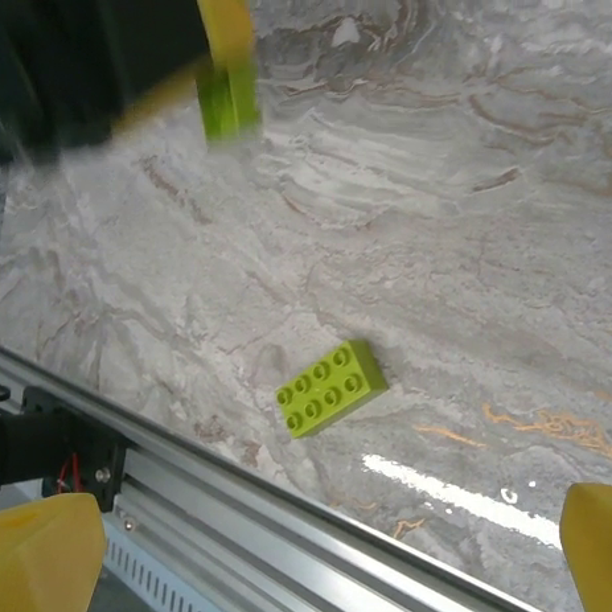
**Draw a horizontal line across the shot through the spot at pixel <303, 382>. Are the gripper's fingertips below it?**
yep

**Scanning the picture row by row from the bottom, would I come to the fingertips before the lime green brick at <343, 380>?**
yep

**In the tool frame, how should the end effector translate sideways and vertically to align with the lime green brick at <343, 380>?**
right: 0.4 in, then down: 3.1 in

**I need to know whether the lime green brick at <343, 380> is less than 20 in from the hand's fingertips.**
yep

